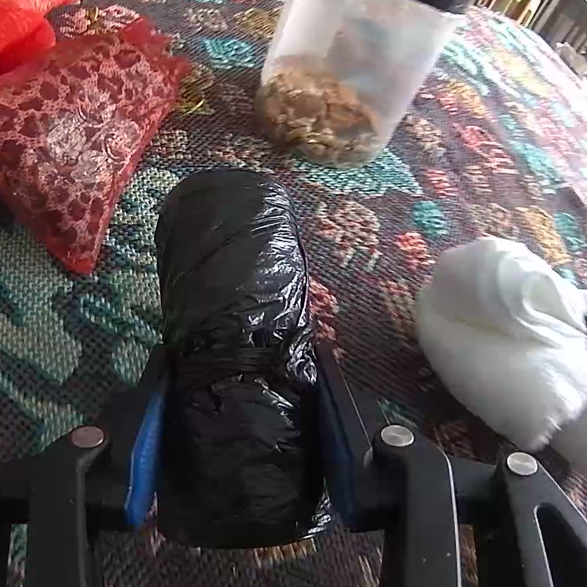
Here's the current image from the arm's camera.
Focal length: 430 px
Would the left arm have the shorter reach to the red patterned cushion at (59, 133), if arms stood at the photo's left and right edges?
Yes
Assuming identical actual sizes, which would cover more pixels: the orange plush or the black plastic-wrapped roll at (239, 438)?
The black plastic-wrapped roll
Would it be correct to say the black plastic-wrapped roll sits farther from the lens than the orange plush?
No
